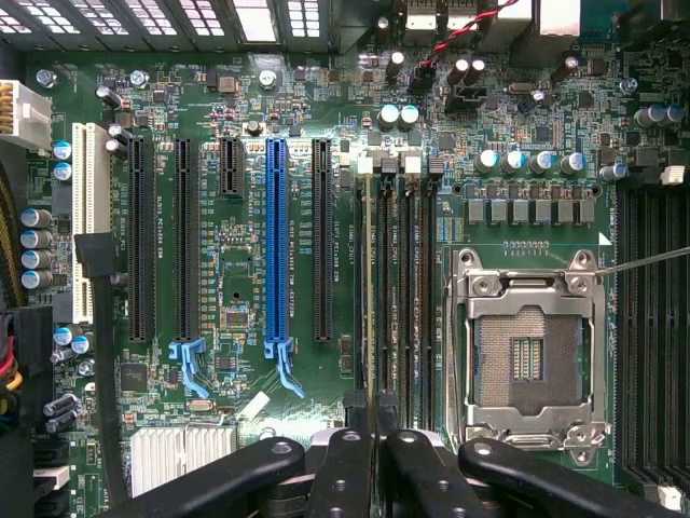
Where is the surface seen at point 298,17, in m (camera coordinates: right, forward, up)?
(-0.018, 0.170, 0.099)

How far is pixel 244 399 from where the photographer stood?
196 millimetres

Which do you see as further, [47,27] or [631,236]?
[631,236]

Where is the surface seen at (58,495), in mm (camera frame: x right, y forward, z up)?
(-129, 190, -105)

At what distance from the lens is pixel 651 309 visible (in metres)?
0.200

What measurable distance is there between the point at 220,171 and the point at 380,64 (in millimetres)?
89

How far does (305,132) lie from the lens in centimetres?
19.7

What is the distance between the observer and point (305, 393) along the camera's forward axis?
197 millimetres

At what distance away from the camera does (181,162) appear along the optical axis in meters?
0.190

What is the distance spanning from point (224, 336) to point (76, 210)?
3.25 inches

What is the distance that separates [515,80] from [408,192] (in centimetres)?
7.6

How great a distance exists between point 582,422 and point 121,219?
0.768 feet

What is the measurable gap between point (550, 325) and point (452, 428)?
67mm

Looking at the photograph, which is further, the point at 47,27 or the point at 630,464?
the point at 630,464

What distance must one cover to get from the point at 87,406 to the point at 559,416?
0.718ft

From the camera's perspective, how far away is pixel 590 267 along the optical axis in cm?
20.0

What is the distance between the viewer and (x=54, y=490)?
18.9 cm

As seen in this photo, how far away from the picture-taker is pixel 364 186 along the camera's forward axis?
19.2cm

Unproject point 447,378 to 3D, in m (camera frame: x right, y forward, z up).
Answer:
(0.048, 0.197, -0.053)

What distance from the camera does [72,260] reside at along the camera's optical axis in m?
0.193
